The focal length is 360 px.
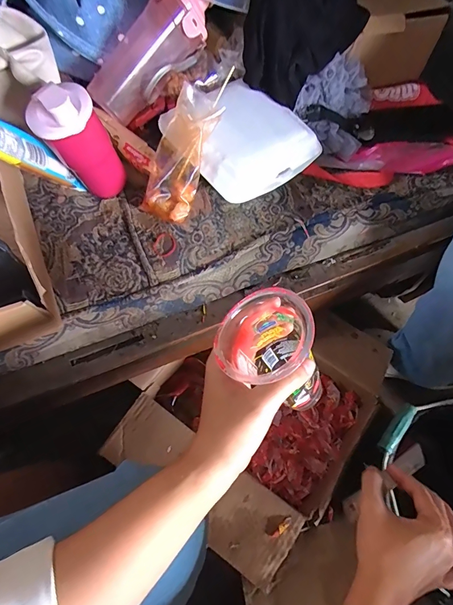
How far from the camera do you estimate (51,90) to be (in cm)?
39.2

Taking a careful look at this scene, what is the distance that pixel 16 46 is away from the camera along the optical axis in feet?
1.576

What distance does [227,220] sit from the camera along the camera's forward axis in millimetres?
503

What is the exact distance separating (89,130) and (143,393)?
0.408m

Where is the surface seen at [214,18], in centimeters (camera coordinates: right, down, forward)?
(-1.7, -41.7, 52.3)

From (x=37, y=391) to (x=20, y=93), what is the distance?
15.70 inches

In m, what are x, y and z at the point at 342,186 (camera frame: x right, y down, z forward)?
(0.175, -0.175, 0.536)

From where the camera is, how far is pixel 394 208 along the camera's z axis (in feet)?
1.731

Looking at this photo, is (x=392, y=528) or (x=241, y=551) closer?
(x=392, y=528)

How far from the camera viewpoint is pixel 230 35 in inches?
21.55

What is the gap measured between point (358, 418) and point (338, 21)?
2.049ft

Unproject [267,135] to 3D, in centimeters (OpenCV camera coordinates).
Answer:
(5.8, -23.5, 50.0)

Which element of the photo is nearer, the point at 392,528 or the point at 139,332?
the point at 392,528

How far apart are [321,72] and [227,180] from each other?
0.725 feet

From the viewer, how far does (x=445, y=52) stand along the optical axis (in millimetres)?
947

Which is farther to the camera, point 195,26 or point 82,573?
point 195,26

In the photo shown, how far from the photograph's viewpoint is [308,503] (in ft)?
1.972

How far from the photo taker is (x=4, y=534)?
0.297 meters

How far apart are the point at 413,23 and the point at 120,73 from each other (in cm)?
44.0

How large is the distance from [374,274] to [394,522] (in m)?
0.387

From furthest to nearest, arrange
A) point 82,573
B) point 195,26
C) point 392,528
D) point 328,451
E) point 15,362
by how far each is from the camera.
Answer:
point 328,451
point 195,26
point 15,362
point 392,528
point 82,573

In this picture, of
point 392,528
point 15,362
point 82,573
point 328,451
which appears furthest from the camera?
point 328,451

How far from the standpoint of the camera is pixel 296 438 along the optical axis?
60.5 cm
